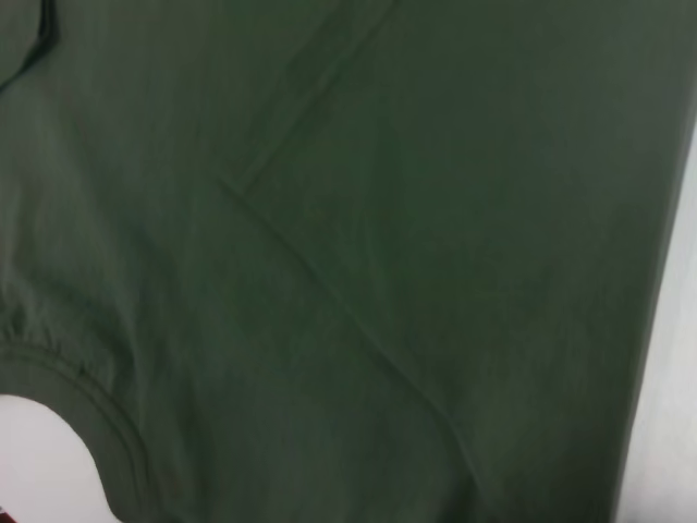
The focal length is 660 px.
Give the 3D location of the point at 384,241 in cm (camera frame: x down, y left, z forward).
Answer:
(-0.8, -1.0, 22.9)

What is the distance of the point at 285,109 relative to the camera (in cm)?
26.1

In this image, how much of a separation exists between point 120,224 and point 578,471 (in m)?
0.223

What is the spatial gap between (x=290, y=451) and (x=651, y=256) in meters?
0.141

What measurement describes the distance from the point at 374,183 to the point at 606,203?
79 mm

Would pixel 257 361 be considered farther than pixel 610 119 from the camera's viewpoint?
Yes

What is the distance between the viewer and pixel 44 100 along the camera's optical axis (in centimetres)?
35.3

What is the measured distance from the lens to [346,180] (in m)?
0.241

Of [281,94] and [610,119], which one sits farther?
[281,94]

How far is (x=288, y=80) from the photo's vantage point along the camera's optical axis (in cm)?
26.2

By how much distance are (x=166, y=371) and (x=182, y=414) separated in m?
0.020

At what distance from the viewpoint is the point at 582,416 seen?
0.189 metres

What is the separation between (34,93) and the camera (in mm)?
357

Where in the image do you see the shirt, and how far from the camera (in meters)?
(349, 218), 0.238 meters

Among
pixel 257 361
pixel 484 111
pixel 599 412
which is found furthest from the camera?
pixel 257 361

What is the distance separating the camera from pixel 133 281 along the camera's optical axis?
11.72 inches

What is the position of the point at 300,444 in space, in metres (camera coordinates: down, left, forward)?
(0.066, 0.020, 0.241)

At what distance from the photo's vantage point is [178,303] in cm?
28.1
